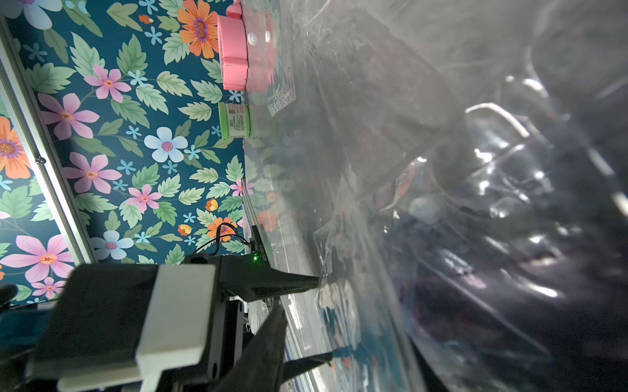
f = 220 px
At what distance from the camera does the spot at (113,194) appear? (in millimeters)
559 mm.
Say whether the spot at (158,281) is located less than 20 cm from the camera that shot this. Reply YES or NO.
YES.
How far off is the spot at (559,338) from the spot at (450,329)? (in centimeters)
3.3 cm.
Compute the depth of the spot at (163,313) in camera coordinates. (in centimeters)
8.8 cm.
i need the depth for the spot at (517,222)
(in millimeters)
63 mm.
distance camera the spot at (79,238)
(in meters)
0.533 m.
